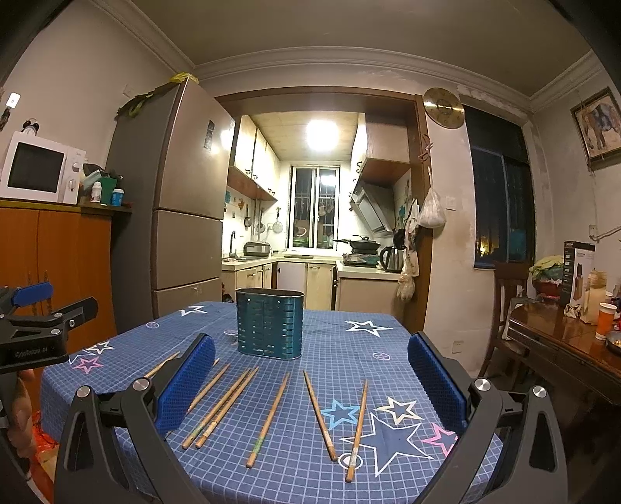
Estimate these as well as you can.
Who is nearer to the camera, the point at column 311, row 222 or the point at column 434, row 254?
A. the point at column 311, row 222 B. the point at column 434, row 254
B
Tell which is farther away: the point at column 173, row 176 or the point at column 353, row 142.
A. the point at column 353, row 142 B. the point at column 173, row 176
A
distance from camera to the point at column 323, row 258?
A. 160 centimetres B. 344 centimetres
B
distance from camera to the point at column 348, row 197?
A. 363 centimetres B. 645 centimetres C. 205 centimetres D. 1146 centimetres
A
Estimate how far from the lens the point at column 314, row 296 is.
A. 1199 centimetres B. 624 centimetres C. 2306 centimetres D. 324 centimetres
D
